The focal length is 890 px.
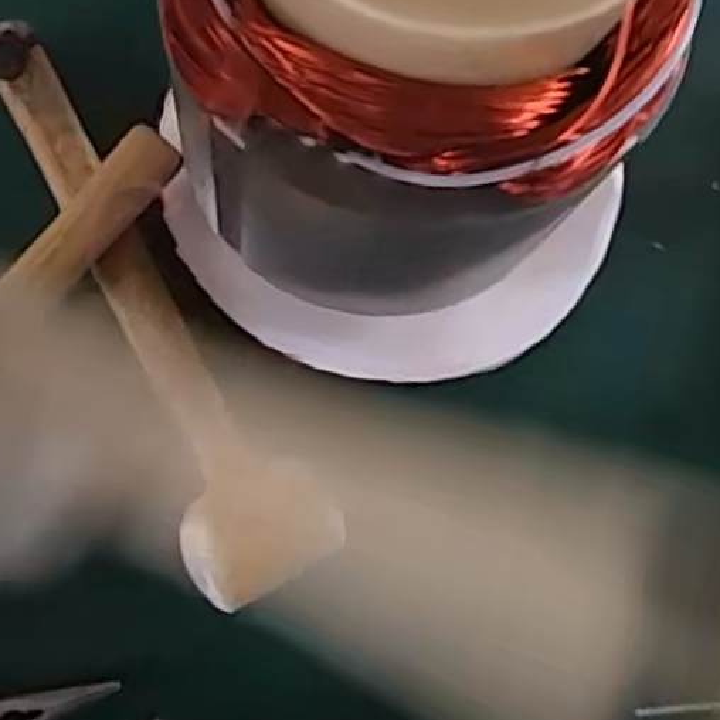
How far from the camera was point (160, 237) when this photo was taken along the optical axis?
36.1cm

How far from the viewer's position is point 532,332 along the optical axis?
0.376 metres

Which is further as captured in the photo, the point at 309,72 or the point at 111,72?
the point at 111,72

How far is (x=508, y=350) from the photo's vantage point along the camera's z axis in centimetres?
37.5

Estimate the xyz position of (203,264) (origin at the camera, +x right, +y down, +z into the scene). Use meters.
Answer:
(-0.067, -0.041, 0.374)

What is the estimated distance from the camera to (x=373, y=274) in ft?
1.040

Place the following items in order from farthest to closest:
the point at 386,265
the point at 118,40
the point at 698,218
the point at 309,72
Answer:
the point at 118,40, the point at 698,218, the point at 386,265, the point at 309,72

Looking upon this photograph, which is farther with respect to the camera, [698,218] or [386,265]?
[698,218]

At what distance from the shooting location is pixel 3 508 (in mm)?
157

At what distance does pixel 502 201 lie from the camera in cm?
24.8

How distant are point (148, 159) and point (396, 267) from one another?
116 millimetres

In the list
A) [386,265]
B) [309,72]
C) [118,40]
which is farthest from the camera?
[118,40]

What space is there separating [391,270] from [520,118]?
0.299ft

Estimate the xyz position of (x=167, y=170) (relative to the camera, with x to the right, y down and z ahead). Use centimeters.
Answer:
(-7.8, -7.7, 35.0)

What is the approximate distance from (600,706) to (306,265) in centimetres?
19.6

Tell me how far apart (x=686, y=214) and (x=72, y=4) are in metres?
0.354

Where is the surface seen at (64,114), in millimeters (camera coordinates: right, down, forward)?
(-129, -108, 371)

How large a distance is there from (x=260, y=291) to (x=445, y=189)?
14.0 centimetres

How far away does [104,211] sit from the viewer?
341 millimetres

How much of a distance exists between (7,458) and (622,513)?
4.43 inches

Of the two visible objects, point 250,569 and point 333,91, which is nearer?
point 333,91

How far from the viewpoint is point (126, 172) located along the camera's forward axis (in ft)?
1.131

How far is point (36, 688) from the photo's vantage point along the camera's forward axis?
1.105 ft
